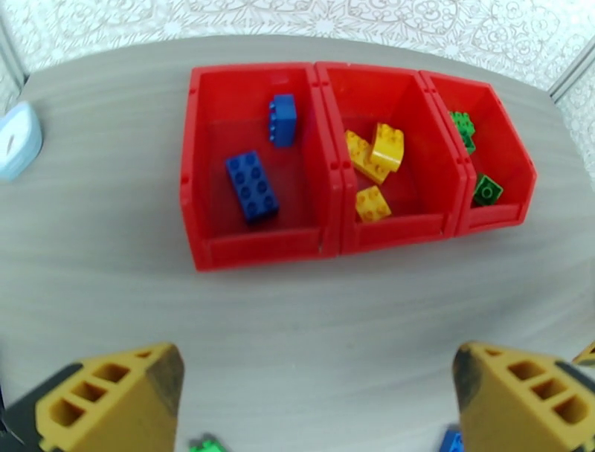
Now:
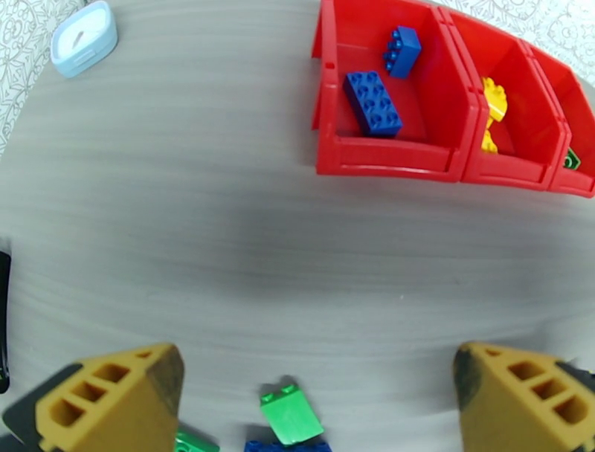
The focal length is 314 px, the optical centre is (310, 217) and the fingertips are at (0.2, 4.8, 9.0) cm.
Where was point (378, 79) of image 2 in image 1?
[256, 159]
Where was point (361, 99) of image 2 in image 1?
[239, 187]
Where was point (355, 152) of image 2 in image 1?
[225, 250]
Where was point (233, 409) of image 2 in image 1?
out of view
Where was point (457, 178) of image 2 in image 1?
[335, 253]
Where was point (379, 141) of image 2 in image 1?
[245, 235]
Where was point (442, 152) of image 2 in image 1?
[313, 232]
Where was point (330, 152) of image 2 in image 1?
[201, 255]
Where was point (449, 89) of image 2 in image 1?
[318, 165]
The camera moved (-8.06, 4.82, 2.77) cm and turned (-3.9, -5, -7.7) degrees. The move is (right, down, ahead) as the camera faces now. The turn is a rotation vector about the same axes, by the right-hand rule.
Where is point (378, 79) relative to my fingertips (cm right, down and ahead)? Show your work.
In image 1: (256, 159)
Lens distortion: too large to triangulate
Estimated depth ≈ 26.5 cm
Right of the camera ≈ 6.3 cm
Down from the camera ≈ -12.8 cm
From the fingertips = (right, down, depth) - fingertips = (6.3, -12.8, 26.5) - (0.2, 4.8, 9.0) = (6.1, -17.6, 17.5) cm
Between the fingers? no
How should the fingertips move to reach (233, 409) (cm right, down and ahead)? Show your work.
In image 1: out of view, so can't triangulate
Estimated depth ≈ 18.8 cm
Right of the camera ≈ -5.7 cm
Down from the camera ≈ 14.1 cm
From the fingertips = (right, down, depth) - fingertips = (-5.7, 14.1, 18.8) - (0.2, 4.8, 9.0) = (-5.9, 9.3, 9.8) cm
Between the fingers? no
